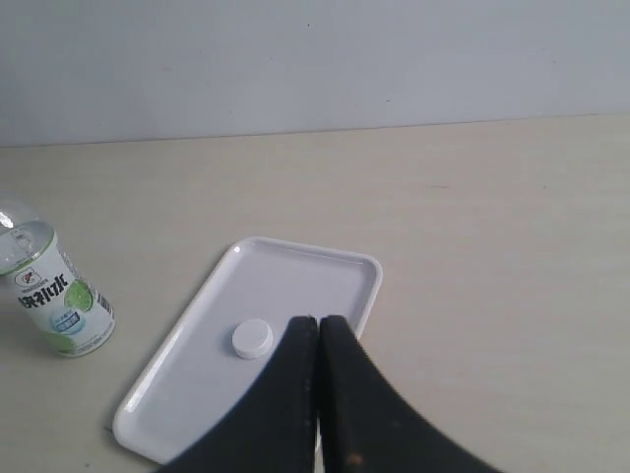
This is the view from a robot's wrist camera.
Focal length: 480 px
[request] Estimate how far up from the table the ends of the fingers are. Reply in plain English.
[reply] I'd estimate 30.6 cm.
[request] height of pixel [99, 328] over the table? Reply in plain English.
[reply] It's 2.2 cm up.
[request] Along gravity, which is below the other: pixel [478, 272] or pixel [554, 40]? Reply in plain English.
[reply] Pixel [478, 272] is lower.
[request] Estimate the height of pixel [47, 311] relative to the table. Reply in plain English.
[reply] It's 7.9 cm up.
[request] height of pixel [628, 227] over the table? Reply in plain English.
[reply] Its height is 0.0 cm.
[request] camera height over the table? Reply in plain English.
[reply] It's 41.0 cm up.
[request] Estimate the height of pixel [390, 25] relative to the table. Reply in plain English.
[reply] Its height is 15.4 cm.
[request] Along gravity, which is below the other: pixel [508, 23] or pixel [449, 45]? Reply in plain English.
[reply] Pixel [449, 45] is lower.
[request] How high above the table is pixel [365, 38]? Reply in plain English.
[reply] Its height is 14.1 cm.
